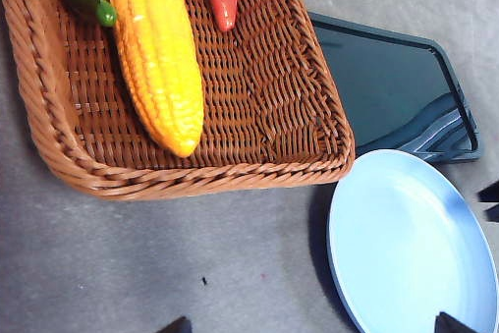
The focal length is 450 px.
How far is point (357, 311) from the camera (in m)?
0.326
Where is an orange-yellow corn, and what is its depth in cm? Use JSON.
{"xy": [161, 66], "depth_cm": 26.1}
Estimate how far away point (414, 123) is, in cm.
49.2
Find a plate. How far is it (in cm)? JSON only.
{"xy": [416, 249], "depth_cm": 41.8}
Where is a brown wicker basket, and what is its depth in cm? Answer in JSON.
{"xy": [239, 130], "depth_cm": 33.7}
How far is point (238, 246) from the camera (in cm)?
31.2
